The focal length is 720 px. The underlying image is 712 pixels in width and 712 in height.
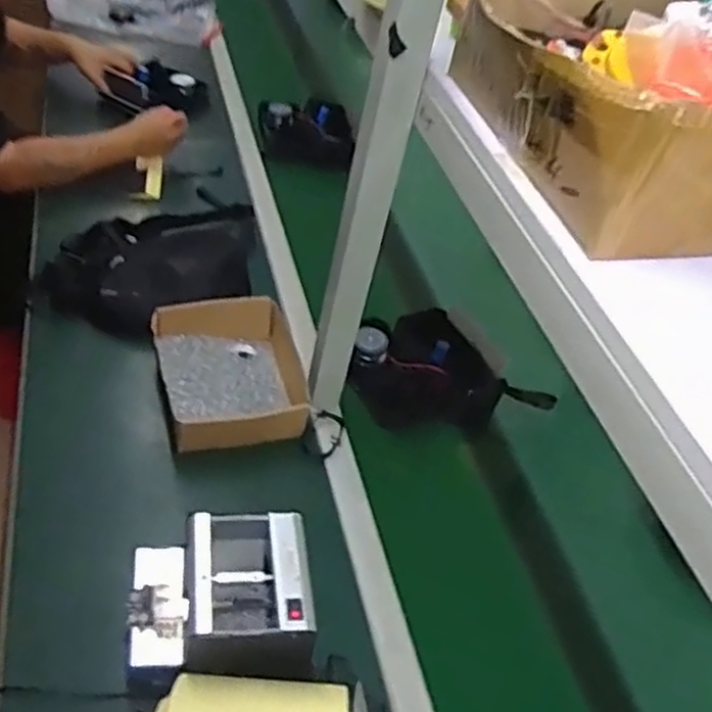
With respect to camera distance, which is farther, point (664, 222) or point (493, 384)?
point (493, 384)

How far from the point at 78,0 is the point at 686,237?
1.749 m

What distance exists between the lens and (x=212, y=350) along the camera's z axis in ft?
3.457

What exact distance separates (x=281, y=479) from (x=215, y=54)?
119.3 cm

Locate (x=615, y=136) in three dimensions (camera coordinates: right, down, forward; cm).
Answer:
(15.8, -13.8, 47.3)

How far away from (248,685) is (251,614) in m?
0.110

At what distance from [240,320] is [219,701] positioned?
565 millimetres

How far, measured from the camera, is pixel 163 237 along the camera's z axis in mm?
1193

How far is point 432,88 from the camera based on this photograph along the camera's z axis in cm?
70.4

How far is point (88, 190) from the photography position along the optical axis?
1.275 metres

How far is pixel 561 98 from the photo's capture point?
0.505 metres

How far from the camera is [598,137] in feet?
1.584

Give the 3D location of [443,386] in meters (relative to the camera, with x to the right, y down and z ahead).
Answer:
(0.117, 0.040, 1.054)

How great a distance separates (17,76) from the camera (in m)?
1.448

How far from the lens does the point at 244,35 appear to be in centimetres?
186.8

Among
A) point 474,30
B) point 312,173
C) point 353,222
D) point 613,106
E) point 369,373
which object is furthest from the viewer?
point 312,173

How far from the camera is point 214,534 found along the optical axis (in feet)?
2.393

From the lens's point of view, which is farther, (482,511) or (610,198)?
(482,511)

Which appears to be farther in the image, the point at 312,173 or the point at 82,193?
the point at 312,173

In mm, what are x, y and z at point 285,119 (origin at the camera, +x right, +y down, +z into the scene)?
(-155, -503, 1502)

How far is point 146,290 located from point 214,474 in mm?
317

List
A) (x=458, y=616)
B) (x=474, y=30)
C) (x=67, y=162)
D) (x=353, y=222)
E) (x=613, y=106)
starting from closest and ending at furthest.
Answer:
(x=613, y=106)
(x=474, y=30)
(x=353, y=222)
(x=458, y=616)
(x=67, y=162)

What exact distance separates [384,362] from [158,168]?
62.1cm
